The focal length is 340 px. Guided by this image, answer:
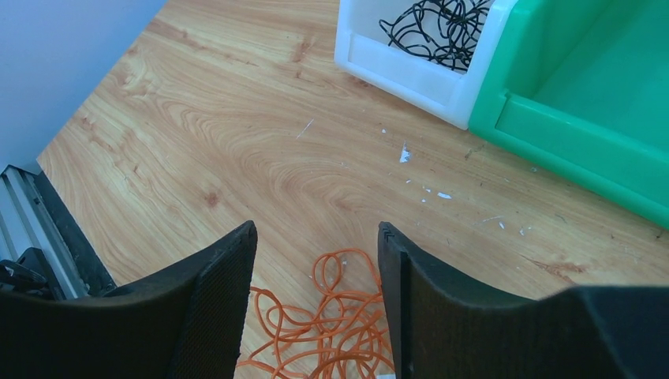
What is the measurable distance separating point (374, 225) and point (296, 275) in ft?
0.216

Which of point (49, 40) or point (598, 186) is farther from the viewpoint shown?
point (49, 40)

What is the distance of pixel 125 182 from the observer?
1.208 feet

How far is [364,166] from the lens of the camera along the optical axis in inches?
9.98

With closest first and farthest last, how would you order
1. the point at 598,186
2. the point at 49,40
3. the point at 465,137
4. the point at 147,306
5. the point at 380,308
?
the point at 147,306
the point at 598,186
the point at 380,308
the point at 465,137
the point at 49,40

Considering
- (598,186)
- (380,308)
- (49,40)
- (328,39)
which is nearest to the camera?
(598,186)

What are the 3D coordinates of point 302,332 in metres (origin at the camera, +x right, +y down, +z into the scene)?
(-0.019, 0.094, 0.221)

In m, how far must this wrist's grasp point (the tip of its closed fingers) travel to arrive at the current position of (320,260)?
0.093

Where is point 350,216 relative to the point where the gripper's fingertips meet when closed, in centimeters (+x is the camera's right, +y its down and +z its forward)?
(2.0, 0.1, 9.2)

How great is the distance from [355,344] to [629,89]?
0.223 meters

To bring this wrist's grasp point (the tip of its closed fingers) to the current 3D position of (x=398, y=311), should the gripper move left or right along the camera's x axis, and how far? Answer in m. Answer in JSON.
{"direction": "right", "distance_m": 0.026}

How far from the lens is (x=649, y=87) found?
195 millimetres

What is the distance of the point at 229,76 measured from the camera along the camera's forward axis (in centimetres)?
36.9

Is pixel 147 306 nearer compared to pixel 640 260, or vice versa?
pixel 147 306

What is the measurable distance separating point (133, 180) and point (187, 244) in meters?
0.126

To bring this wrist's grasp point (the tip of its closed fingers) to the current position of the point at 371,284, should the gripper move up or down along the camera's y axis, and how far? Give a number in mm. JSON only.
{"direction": "down", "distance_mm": 42}

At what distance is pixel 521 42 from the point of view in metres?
0.163

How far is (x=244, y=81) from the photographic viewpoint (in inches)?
13.99

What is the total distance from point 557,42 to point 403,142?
0.108 metres

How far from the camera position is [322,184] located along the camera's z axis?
26.2cm

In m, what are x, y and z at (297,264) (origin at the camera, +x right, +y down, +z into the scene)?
(-0.025, 0.055, 0.243)

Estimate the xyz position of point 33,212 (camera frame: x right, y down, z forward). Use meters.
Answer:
(-0.376, 0.032, 0.423)

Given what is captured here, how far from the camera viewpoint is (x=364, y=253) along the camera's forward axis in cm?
22.5

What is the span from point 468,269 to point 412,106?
5.00 inches

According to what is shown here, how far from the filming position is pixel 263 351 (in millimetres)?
227

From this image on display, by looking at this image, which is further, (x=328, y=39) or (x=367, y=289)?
(x=328, y=39)

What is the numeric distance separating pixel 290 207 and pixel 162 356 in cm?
20.1
